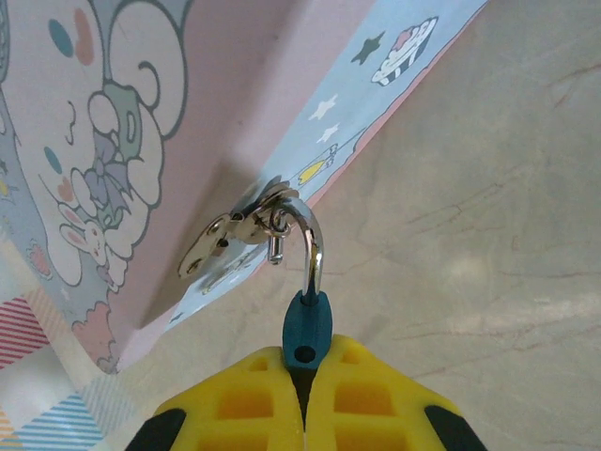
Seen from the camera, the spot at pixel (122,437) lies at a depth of 46.1 centimeters.
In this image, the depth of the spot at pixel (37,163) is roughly 10.2 centimeters.
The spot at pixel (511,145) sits 9.7 centimeters from the camera.
